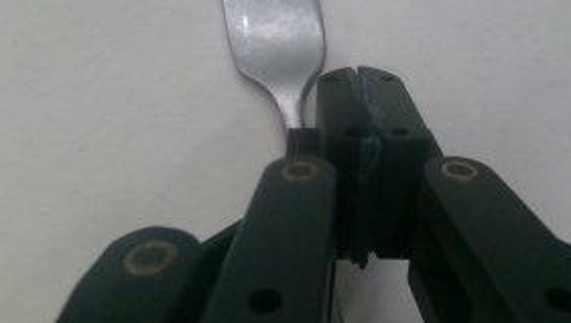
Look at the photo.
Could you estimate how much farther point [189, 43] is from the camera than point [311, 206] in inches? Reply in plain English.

Point [189, 43] is farther from the camera than point [311, 206] by 1.6 inches.

